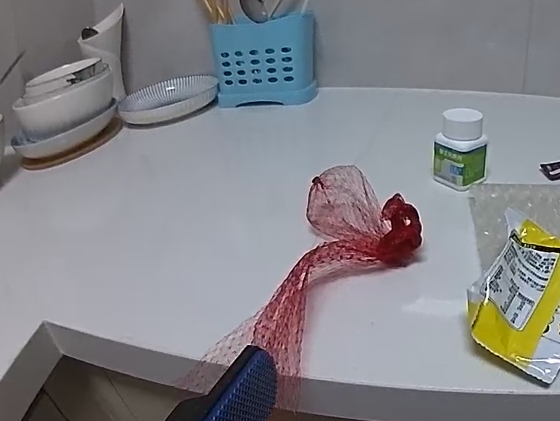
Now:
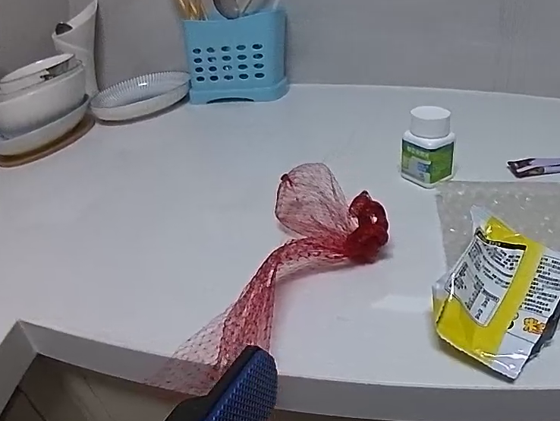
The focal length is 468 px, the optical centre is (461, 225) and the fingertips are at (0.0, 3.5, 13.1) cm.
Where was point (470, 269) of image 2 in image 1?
[505, 272]
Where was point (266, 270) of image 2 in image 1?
[298, 272]
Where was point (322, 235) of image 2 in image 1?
[354, 238]
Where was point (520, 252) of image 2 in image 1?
[556, 255]
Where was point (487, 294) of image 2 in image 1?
[523, 298]
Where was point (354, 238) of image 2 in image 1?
[387, 241]
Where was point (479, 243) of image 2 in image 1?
[514, 246]
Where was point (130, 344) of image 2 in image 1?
[158, 347]
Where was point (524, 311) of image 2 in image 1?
out of view
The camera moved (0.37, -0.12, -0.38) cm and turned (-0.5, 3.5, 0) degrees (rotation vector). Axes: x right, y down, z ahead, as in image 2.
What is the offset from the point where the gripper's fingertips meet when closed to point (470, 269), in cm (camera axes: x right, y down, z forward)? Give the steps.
Match in image 1: (505, 272)
Lens distortion: small
Without the rotation = (505, 272) rotated by (0.5, -3.5, 0) degrees = (476, 268)
Parallax in x = 476 − 470 = 6 px, too small to triangulate
Depth by eye ≈ 28.7 cm
Right of the camera = (x − centre x) × depth / focal length = (470 − 461) × 28.7 / 468 = 0.6 cm
Down from the camera = (y − centre y) × depth / focal length = (269 − 225) × 28.7 / 468 = 2.7 cm
Offset = (right, down, depth) − fingertips = (0.6, 2.7, 28.7) − (0.0, 3.5, 13.1) = (0.6, -0.8, 15.6) cm
Is that point where the fingertips would close? no
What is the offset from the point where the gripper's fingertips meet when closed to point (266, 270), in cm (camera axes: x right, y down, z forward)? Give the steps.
Match in image 1: (298, 272)
Lens distortion: too large to triangulate
Depth by eye ≈ 27.9 cm
Right of the camera ≈ -12.4 cm
Down from the camera ≈ 2.9 cm
Offset = (right, down, depth) − fingertips = (-12.4, 2.9, 27.9) − (0.0, 3.5, 13.1) = (-12.4, -0.6, 14.8) cm
Is that point where the fingertips would close? no
